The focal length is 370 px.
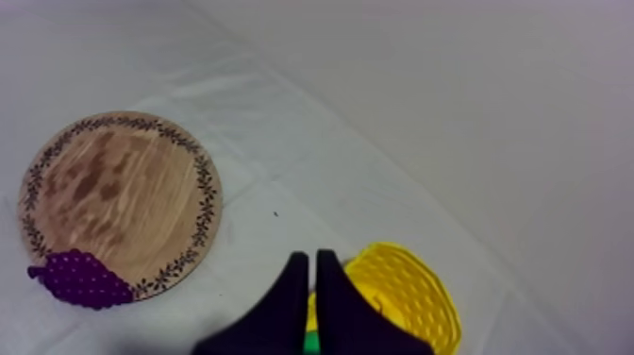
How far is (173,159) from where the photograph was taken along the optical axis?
50.3 cm

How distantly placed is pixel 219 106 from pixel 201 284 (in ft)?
0.998

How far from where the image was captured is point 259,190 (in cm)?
53.5

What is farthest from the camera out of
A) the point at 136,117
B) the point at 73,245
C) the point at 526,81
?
the point at 136,117

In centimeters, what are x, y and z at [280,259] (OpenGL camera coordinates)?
(-6.3, -10.9, -48.8)

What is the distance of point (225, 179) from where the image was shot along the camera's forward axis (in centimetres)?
52.4

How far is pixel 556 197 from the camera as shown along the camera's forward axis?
0.507 meters

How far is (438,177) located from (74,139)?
0.602 metres

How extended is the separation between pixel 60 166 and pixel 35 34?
0.355 m

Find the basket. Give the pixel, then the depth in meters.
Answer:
(406, 288), 0.469 meters

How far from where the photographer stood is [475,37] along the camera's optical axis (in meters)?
0.488

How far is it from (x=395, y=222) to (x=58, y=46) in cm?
70.7

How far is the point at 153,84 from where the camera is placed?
568 mm

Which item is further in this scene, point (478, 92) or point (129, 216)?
point (478, 92)

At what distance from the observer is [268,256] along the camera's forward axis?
484 millimetres

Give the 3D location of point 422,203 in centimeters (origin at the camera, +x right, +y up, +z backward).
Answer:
(16.6, -4.3, -62.8)

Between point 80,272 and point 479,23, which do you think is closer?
point 80,272

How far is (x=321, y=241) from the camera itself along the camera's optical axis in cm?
52.4
